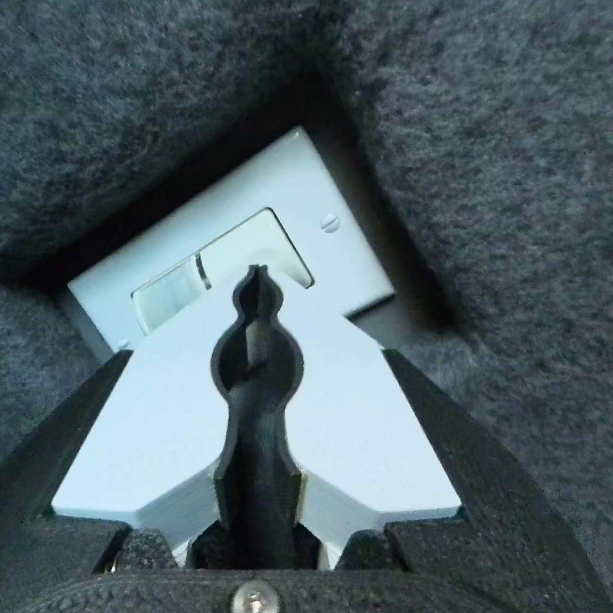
Question: Which sits further from the lens, the point at x=217, y=464 or the point at x=24, y=26? Tell me briefly.
Answer: My answer is the point at x=24, y=26.

Question: Who's farther from the camera here, the point at x=99, y=217 or the point at x=397, y=412? Tell me briefly.
Answer: Farther: the point at x=99, y=217

Question: Is the point at x=521, y=289 less than 100 millimeters from the camera? Yes or no?
Answer: No

Question: Is the point at x=330, y=278 more in the foreground than the point at x=361, y=148? Yes or no?
Answer: No

